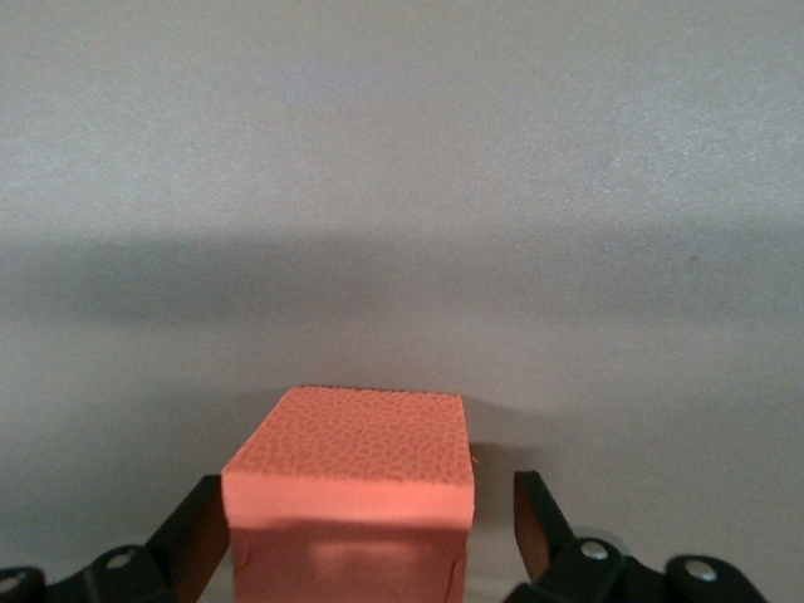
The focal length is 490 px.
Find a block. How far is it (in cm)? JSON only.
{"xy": [349, 486], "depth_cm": 11.3}
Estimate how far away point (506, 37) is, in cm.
14.1
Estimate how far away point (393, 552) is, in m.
0.117
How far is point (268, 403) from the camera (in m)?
0.170
